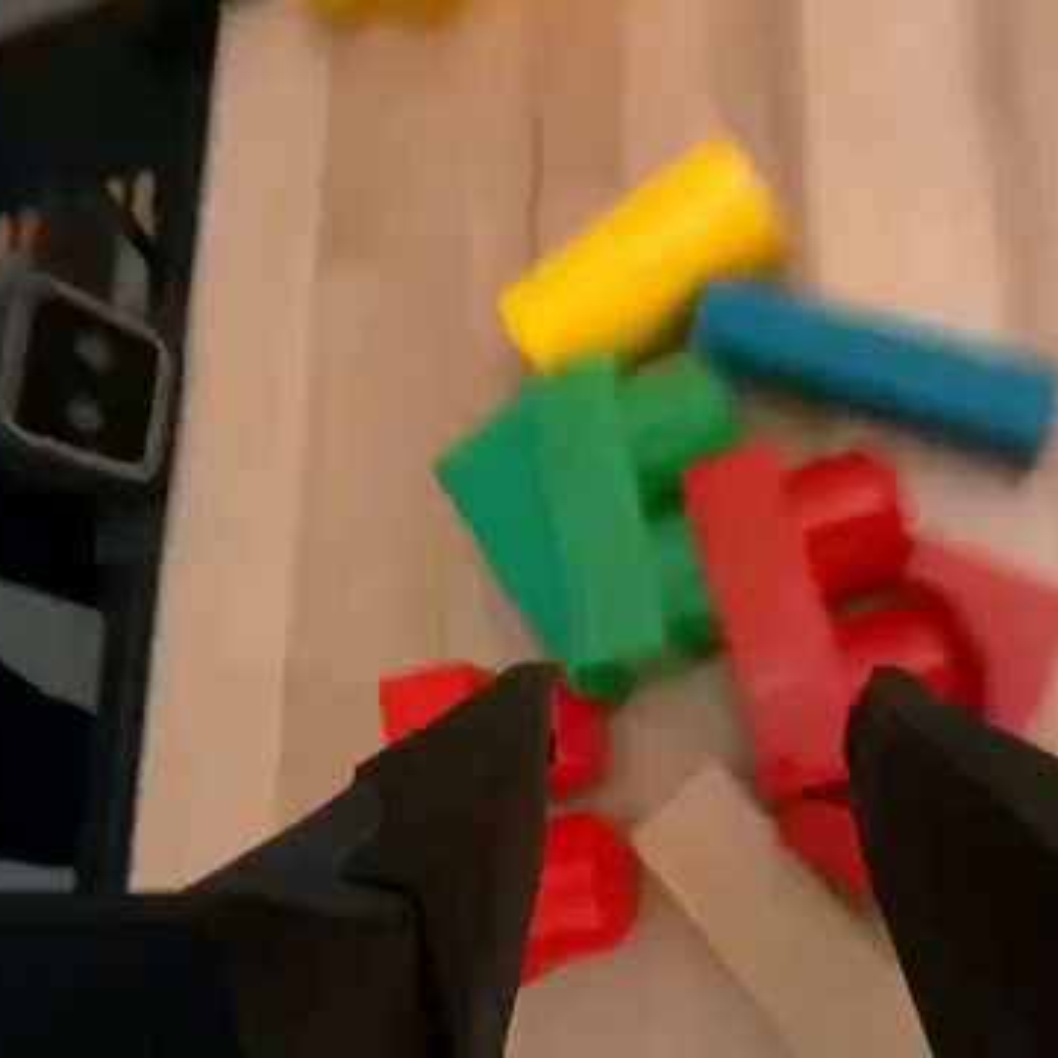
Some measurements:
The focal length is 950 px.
The true length of the yellow cylinder, not its pixel size, is 6.1 centimeters.
A grasp on the yellow cylinder requires a jaw opening of about 2.9 centimeters.
The Euclidean distance from the green brick at (x=577, y=527) to the blue bar at (x=880, y=371) measures 6.5 centimeters.
The real-world width of the blue bar is close to 2.0 centimeters.
The scene depth at the blue bar is 18.0 centimeters.
